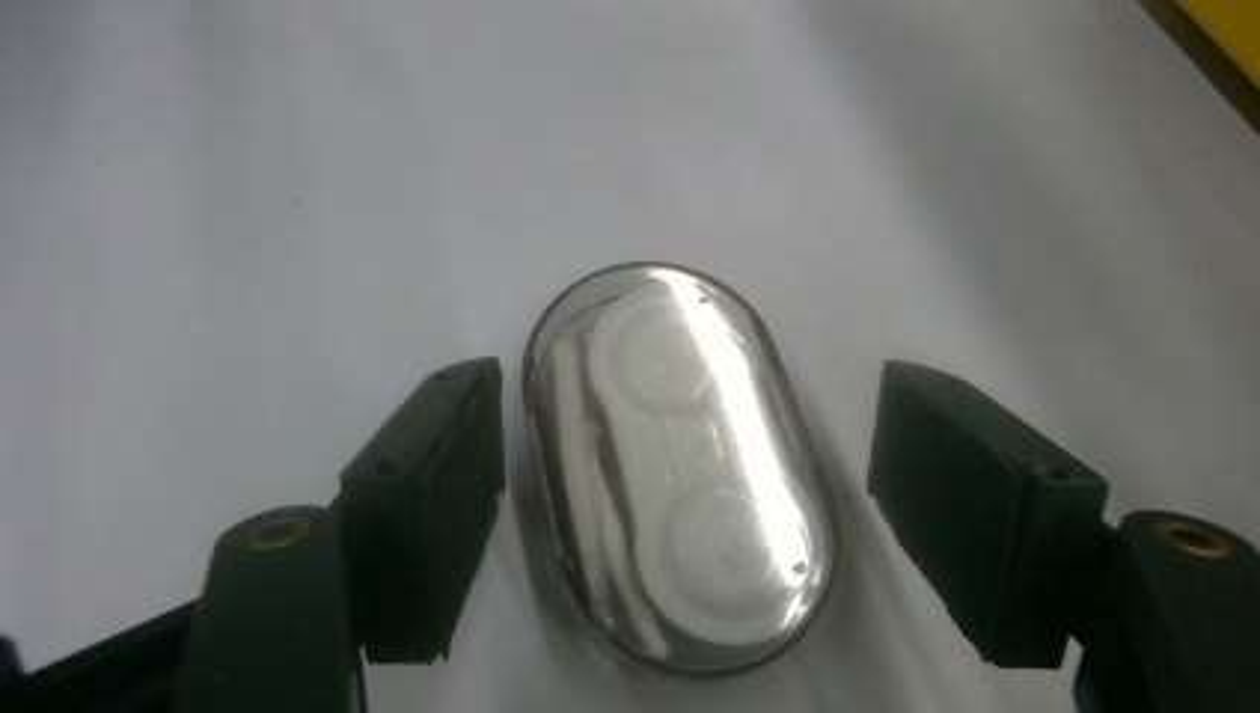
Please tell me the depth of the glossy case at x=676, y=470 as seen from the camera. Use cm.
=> About 9.4 centimetres.
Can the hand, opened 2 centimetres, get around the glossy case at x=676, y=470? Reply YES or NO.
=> NO.
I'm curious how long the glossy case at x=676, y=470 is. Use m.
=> About 0.063 metres.
